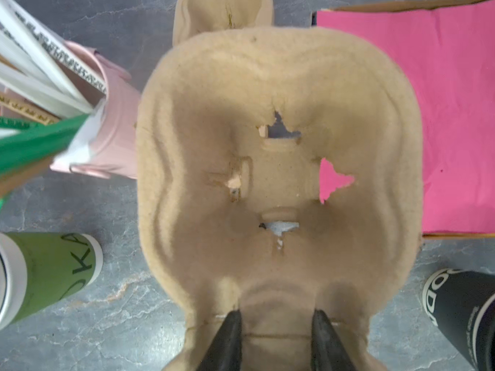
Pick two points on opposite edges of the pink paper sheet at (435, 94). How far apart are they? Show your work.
Actual span ≈ 19.6 cm
Edges: (429, 11), (447, 231)
Span in the image = sqrt((447 - 429)^2 + (231 - 11)^2) = 221 px
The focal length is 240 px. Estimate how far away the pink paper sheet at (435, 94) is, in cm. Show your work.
Distance = focal length * actual span / span in the image = 240 * 19.6 / 221 = 21.3 cm
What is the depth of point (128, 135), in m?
0.22
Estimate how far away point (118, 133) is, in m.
0.21
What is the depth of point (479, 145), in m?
0.23
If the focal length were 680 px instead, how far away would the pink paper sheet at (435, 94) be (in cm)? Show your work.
Distance = focal length * actual span / span in the image = 680 * 19.6 / 221 = 60.3 cm
